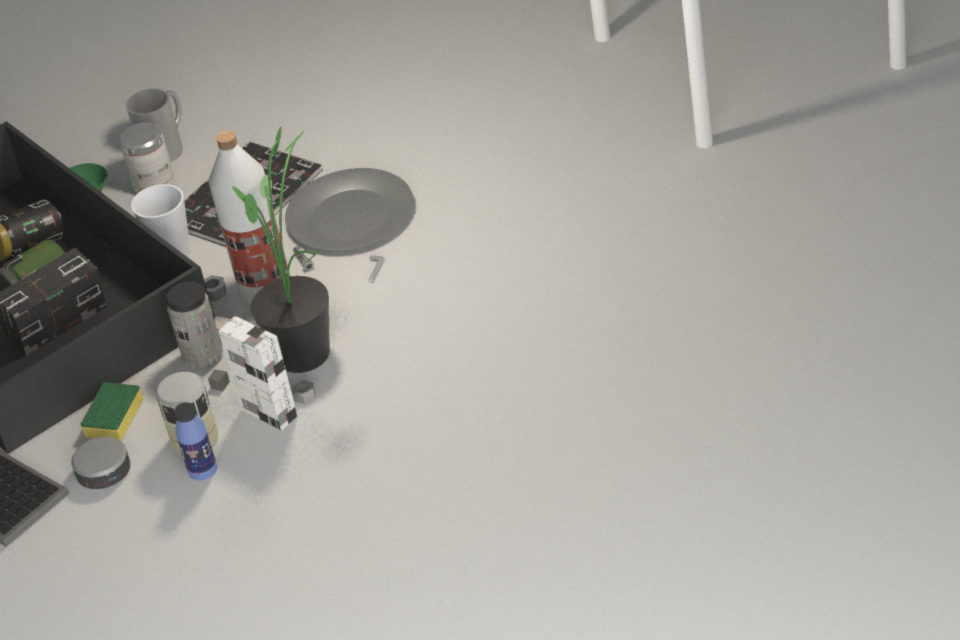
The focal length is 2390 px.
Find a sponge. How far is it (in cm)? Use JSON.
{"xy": [112, 411], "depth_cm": 367.5}
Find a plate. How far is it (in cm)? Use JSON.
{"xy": [349, 208], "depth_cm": 401.7}
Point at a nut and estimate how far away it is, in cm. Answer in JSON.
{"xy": [307, 391], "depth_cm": 366.7}
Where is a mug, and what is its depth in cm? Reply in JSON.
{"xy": [158, 115], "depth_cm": 412.8}
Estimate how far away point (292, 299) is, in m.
3.690
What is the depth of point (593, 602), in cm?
328.4
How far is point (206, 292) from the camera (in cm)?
380.1
